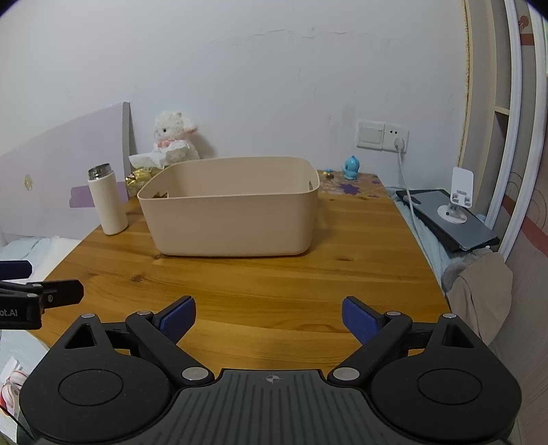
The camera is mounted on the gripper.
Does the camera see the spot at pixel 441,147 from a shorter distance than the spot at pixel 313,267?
No
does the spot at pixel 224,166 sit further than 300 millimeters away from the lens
Yes
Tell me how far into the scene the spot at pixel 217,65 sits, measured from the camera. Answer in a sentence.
Seen from the camera, the spot at pixel 217,65 lies at a depth of 641 millimeters.
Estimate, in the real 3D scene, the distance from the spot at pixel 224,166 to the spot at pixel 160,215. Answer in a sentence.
The distance from the spot at pixel 224,166 to the spot at pixel 160,215 is 207 millimeters.
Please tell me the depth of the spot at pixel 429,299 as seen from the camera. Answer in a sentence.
The spot at pixel 429,299 sits 324 millimeters from the camera.
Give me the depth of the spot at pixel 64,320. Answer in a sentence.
The z-distance from the camera to the spot at pixel 64,320 is 290 millimeters.
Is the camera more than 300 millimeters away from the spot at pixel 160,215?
Yes
